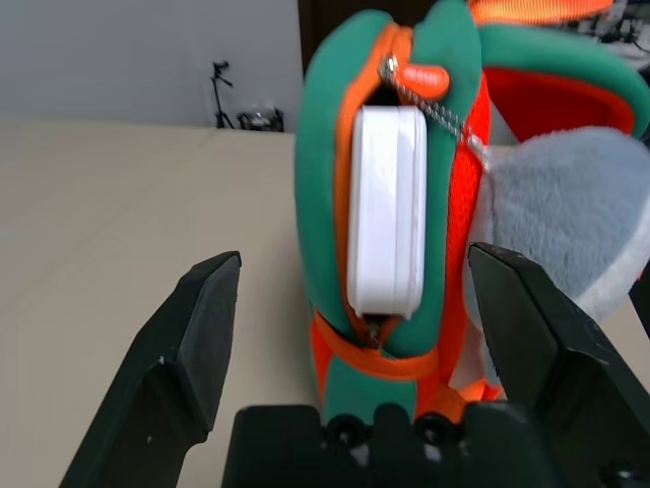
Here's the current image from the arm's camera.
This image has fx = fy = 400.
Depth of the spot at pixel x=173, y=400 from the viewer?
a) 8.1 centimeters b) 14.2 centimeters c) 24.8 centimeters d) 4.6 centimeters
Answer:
a
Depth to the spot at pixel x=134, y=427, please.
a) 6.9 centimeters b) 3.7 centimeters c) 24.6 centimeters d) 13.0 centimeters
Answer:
a
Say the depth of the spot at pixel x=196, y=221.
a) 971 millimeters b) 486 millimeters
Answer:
b
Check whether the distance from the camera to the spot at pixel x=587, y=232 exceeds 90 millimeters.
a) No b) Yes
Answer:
b
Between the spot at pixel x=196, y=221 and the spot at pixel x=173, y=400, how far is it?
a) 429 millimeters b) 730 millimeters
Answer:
a
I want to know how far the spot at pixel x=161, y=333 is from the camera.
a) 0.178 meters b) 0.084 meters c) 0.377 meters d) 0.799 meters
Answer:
b
